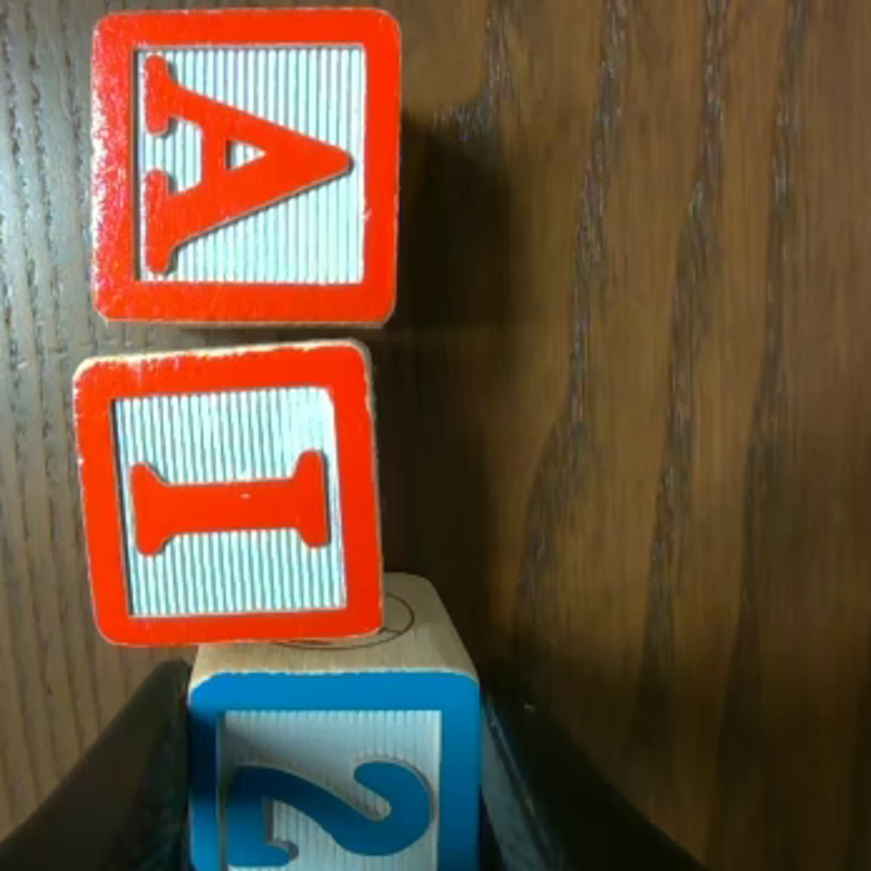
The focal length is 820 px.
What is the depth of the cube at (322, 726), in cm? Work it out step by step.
Actual size ≈ 2.8 cm
Endpoints: (192, 726), (480, 726)
Size in pixels = 480 − 192 = 288 px
Distance = focal length × actual size ÷ size in pixels = 820 × 2.8 ÷ 288 = 8.0 cm
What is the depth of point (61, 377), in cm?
11.2
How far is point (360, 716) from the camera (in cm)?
8.0
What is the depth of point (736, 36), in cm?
10.2
